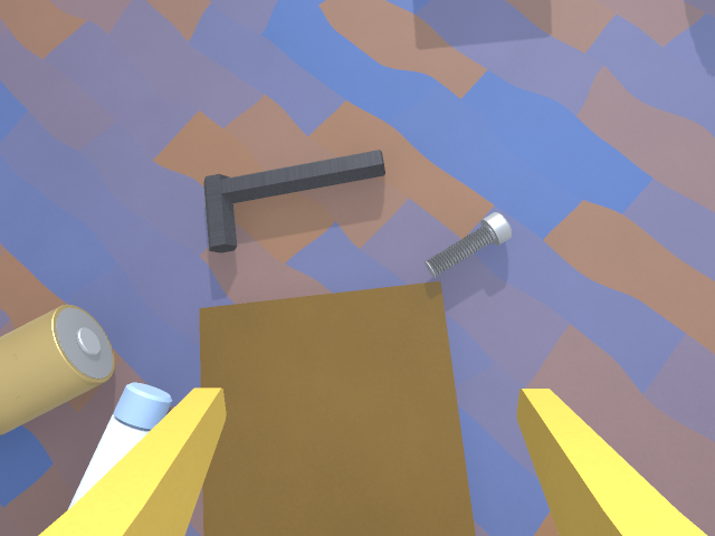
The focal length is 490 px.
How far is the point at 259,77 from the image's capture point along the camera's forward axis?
17.4 centimetres

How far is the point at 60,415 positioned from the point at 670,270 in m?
0.19

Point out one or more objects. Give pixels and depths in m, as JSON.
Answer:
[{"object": "battery", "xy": [50, 364], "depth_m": 0.132}, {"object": "tile", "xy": [335, 417], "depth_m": 0.142}, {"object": "hex key", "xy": [277, 184], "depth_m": 0.156}, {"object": "bolt", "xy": [472, 243], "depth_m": 0.146}]

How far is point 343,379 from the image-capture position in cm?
14.4

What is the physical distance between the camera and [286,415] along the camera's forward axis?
0.471 feet

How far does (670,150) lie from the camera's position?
0.501 feet

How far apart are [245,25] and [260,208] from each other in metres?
0.07

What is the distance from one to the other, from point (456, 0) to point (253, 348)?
14.0 centimetres

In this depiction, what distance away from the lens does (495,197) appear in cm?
15.5

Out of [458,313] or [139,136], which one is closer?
[458,313]

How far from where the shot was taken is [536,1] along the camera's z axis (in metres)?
0.17

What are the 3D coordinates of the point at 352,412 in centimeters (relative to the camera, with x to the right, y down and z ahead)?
(-0.1, 4.2, 14.2)

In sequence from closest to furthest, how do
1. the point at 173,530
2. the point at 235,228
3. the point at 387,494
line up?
the point at 173,530 < the point at 387,494 < the point at 235,228

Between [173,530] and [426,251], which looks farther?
[426,251]

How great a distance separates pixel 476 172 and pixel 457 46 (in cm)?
4.7

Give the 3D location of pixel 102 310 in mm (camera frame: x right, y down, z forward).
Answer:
(-84, 14, 160)

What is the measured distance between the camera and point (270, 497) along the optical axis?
139 millimetres

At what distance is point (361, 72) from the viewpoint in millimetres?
170
